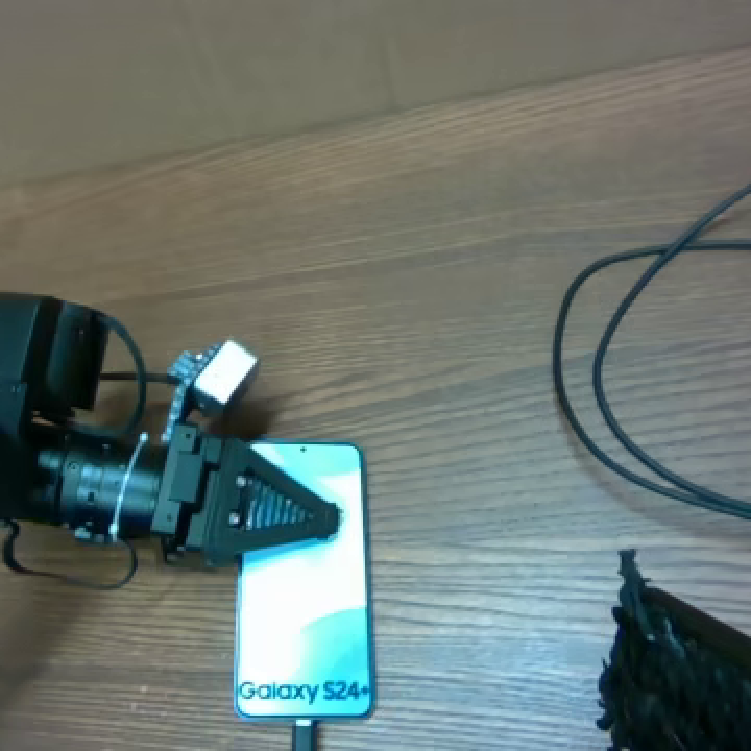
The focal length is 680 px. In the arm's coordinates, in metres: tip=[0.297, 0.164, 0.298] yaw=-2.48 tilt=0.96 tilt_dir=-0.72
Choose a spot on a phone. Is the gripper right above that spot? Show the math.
Phone: pixel (303, 595)
Where the gripper would land: (453, 710)
Gap right in the image ≈ -0.078 m
Gap up in the image ≈ 0.061 m
Image right, in the arm's axes = (cos(yaw), sin(yaw)) = (cos(-2.48), sin(-2.48)) = (-0.789, -0.614)
Image up, in the arm's axes = (-sin(yaw), cos(yaw)) = (0.614, -0.789)
Move = gap right × image right + gap up × image up = -0.078 × (-0.789, -0.614) + 0.061 × (0.614, -0.789) = (0.099, 0.000) m
Target = tip + move = (0.297, 0.164) + (0.099, 0.000) = (0.396, 0.164) m
Distance to move = √(0.099² + 0.000²) = 0.099 m
Lined up (within 0.02 m)? 0.099 ≥ 0.02, so no
